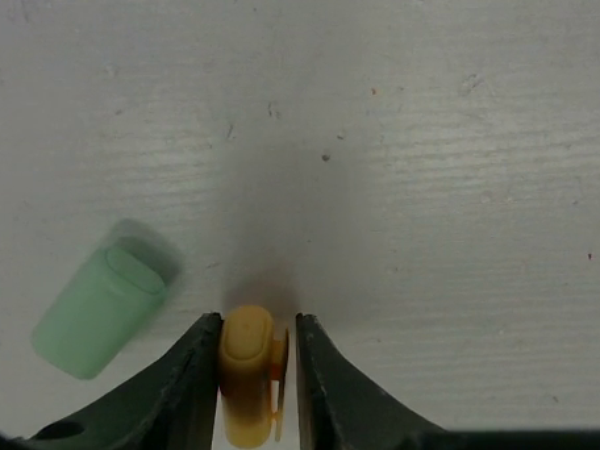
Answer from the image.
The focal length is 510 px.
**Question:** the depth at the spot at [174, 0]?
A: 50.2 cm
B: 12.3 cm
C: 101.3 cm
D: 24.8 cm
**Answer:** B

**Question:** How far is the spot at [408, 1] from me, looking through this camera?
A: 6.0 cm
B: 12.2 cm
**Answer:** B

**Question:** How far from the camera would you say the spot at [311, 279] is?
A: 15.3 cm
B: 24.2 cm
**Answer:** A

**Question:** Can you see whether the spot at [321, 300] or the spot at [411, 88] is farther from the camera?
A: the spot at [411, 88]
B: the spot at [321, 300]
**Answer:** B

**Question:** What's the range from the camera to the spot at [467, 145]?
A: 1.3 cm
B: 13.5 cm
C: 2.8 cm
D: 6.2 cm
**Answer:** B

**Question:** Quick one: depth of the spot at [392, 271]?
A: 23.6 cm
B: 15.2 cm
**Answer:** B

